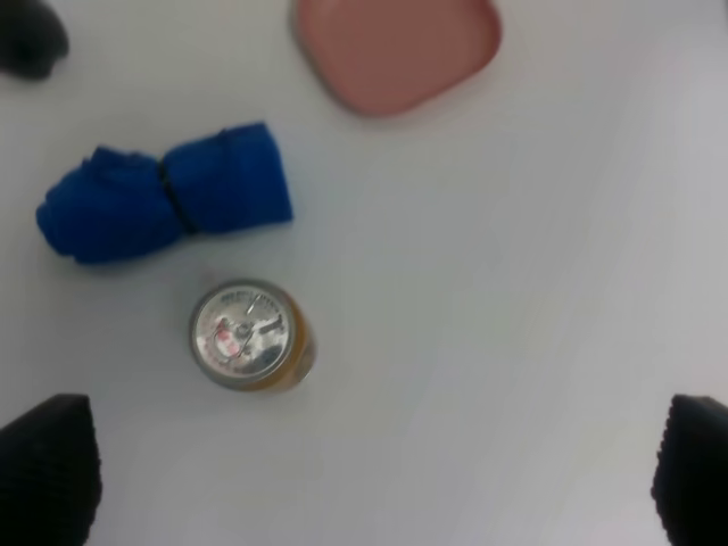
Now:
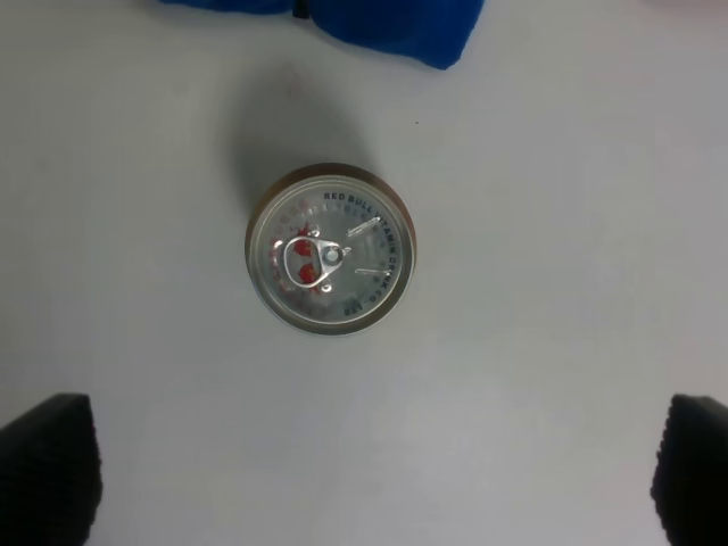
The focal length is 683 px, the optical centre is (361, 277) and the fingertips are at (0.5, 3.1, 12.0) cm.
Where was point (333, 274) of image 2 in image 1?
[248, 342]
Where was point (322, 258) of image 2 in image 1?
[237, 335]
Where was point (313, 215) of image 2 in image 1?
[220, 313]
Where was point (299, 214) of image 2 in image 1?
[212, 316]
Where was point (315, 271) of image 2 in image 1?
[237, 345]
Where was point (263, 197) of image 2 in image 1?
[191, 320]
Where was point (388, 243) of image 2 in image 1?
[272, 308]
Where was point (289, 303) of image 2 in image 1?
[228, 370]
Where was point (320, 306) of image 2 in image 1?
[248, 365]
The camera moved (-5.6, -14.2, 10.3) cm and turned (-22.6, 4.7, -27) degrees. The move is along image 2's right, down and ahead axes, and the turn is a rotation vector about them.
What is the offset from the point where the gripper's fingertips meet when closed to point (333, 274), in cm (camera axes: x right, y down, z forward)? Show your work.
Match in image 1: (248, 342)
Lens distortion: small
Without the rotation = (248, 342) rotated by (22.6, -4.7, 27) degrees = (230, -4)
Shift in y = -4 − 274 = -278 px
Pixels from centre = -4 − 277 = -281 px
Depth = (focal length × move down − pixels from centre × move ahead) / shift = (683 × (-14.2) − (-281) × 10.3) / (-278) = (-9698.6 − (-2894.3)) / (-278) = -6804.3 / (-278) = 24.5 cm
Right of the camera = (x − centre x) × depth / focal length = (333 − 361) × 24.5 / 683 = -1.0 cm
Down from the camera = (y − centre y) × depth / focal length = (274 − 277) × 24.5 / 683 = -0.1 cm
From the fingertips = (right, down, depth) − fingertips = (-1.0, -0.1, 24.5) − (0.5, 3.1, 12.0) = (-1.5, -3.2, 12.5) cm
Is that point where the fingertips would close? no
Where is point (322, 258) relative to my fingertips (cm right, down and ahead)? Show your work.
Match in image 1: (237, 335)
Lens distortion: small
Without the rotation = (237, 335) rotated by (22.6, -4.7, 27) degrees = (222, -17)
Shift in y = -17 − 258 = -275 px
Pixels from centre = -17 − 277 = -294 px
Depth = (focal length × move down − pixels from centre × move ahead) / shift = (683 × (-14.2) − (-294) × 10.3) / (-275) = (-9698.6 − (-3028.2)) / (-275) = -6670.4 / (-275) = 24.3 cm
Right of the camera = (x − centre x) × depth / focal length = (322 − 361) × 24.3 / 683 = -1.4 cm
Down from the camera = (y − centre y) × depth / focal length = (258 − 277) × 24.3 / 683 = -0.7 cm
From the fingertips = (right, down, depth) − fingertips = (-1.4, -0.7, 24.3) − (0.5, 3.1, 12.0) = (-1.9, -3.8, 12.3) cm
Is that point where the fingertips would close? no
